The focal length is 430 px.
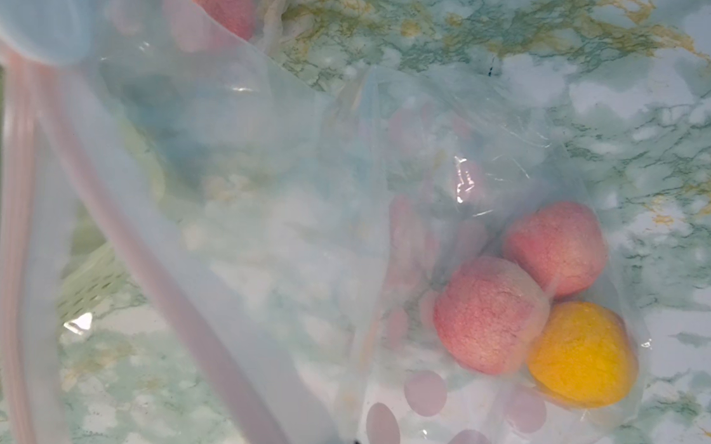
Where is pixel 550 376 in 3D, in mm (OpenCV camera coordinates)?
(119, 89, 274)

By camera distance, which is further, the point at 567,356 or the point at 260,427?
the point at 567,356

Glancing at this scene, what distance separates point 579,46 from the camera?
1.133 ft

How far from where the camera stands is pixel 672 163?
334 millimetres

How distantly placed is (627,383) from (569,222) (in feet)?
0.309

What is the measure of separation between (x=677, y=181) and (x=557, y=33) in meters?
0.135

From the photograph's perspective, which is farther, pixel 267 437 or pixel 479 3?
pixel 479 3

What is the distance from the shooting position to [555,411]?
0.310 m

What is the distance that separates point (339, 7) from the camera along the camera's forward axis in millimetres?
354

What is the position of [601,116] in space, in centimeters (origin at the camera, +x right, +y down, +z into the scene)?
(18.3, -7.4, 33.9)

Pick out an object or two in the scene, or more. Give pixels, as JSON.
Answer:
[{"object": "clear zip-top bag", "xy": [282, 181]}]

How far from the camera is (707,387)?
0.315m

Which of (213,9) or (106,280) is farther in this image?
(106,280)

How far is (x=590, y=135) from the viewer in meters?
0.337

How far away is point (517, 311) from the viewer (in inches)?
10.55

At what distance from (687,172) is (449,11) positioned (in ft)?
0.683

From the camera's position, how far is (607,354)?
262 millimetres

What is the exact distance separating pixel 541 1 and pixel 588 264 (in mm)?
199
